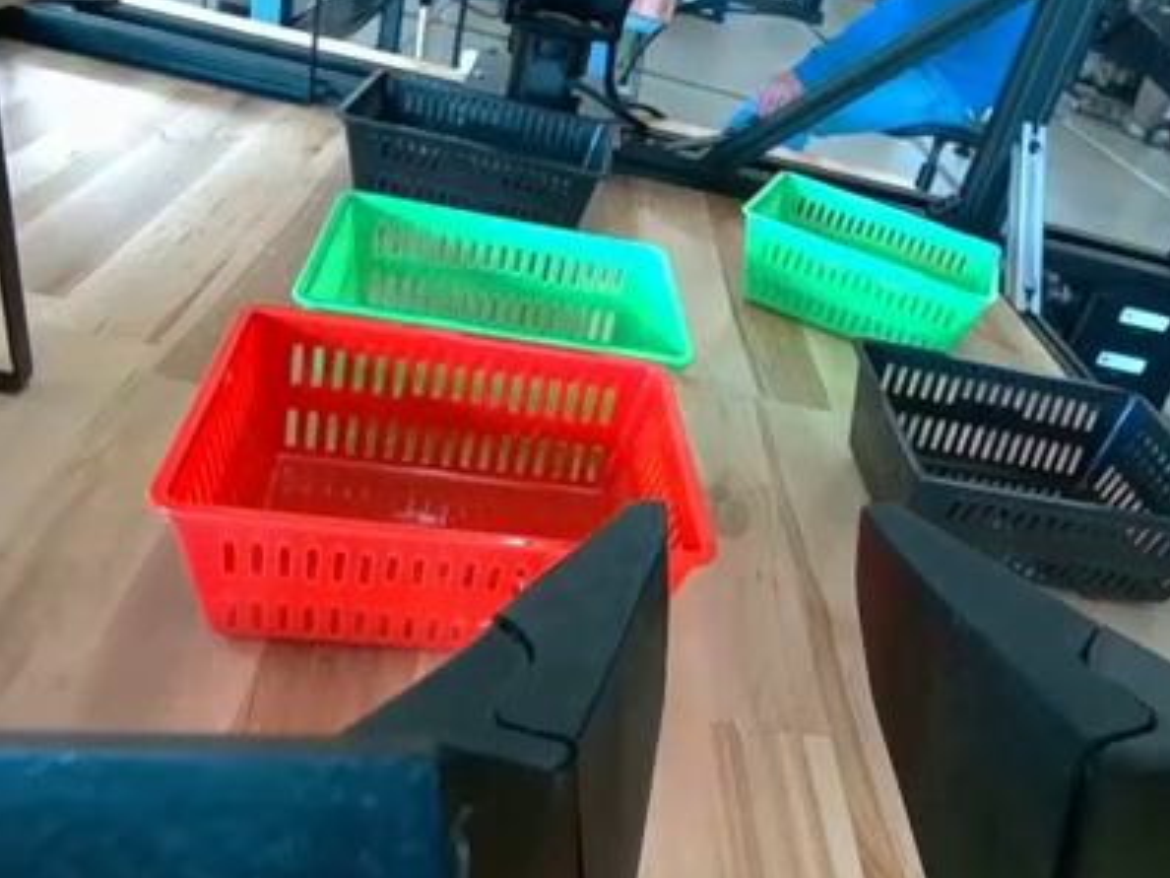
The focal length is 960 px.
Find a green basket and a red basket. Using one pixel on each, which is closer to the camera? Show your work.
Green basket: at (858, 270), depth ≈ 55.6 cm
Red basket: at (400, 462), depth ≈ 36.9 cm
Depths: 36.9 < 55.6
Closer: red basket
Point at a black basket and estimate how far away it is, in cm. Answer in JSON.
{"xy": [1044, 465], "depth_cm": 48.9}
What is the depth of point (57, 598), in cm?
28.0
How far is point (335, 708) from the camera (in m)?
0.274
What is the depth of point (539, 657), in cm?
6.9
